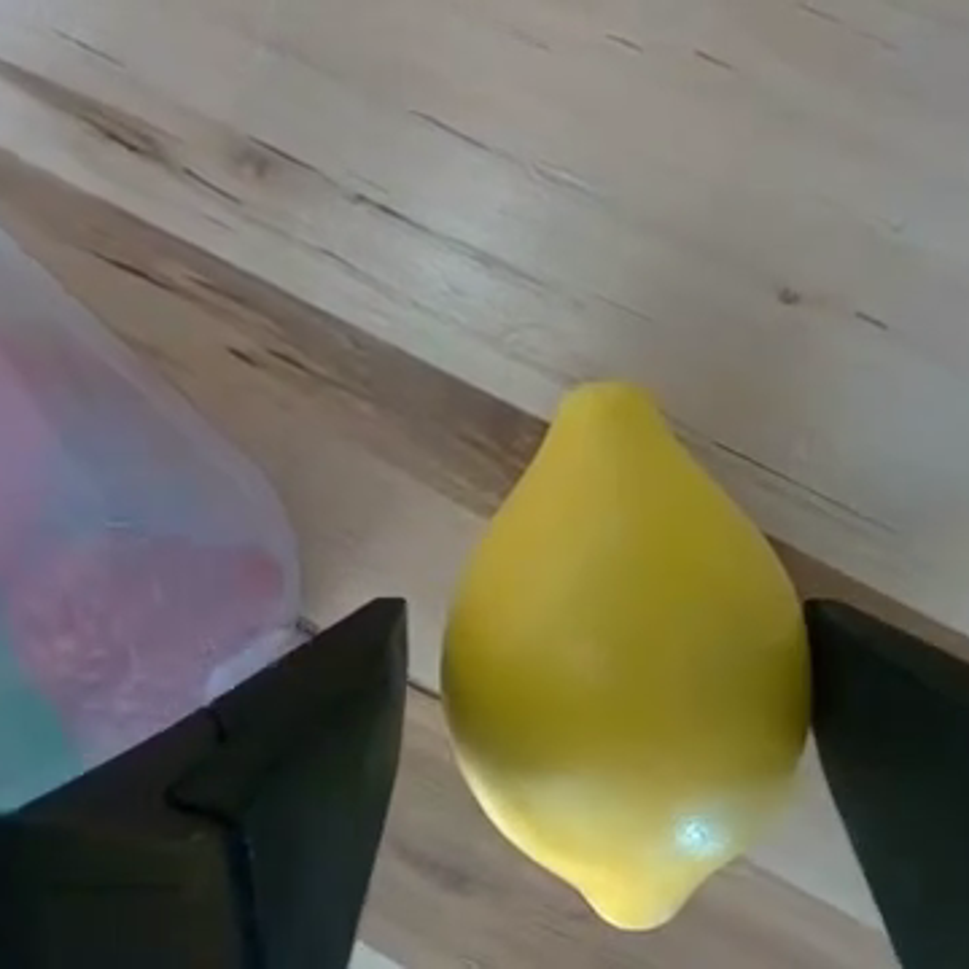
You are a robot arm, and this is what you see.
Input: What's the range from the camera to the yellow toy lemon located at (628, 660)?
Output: ~0.090 m
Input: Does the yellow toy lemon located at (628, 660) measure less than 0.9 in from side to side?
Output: No
